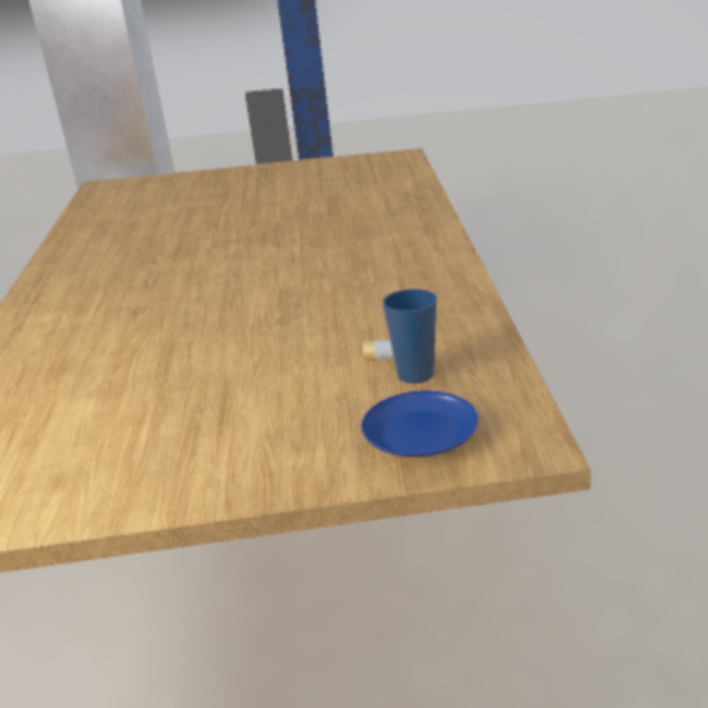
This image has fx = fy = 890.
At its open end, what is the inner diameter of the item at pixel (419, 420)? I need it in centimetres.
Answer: 13.1
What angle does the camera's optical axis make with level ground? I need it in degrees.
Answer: 28
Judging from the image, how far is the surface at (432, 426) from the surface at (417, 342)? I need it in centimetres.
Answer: 11.9
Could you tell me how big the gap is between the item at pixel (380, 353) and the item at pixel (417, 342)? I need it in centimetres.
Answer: 1.4
